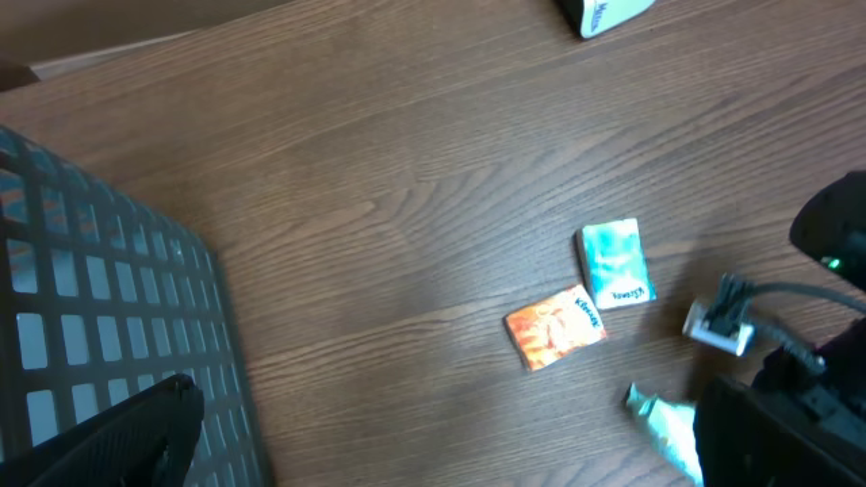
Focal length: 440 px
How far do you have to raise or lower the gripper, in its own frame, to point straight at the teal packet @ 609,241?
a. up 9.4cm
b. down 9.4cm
b. down 9.4cm
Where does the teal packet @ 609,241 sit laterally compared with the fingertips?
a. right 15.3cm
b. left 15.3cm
a. right 15.3cm
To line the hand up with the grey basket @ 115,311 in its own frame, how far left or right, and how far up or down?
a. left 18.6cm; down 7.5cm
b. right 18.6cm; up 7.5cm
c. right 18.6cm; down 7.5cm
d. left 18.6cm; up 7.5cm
a. left 18.6cm; down 7.5cm
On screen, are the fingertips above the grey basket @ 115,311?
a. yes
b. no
b. no
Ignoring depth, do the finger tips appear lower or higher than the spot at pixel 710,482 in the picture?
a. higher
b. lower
a. higher
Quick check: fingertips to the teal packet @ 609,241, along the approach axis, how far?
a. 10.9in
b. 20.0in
a. 10.9in
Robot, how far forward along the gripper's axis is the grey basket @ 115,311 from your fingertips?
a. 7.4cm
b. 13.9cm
b. 13.9cm
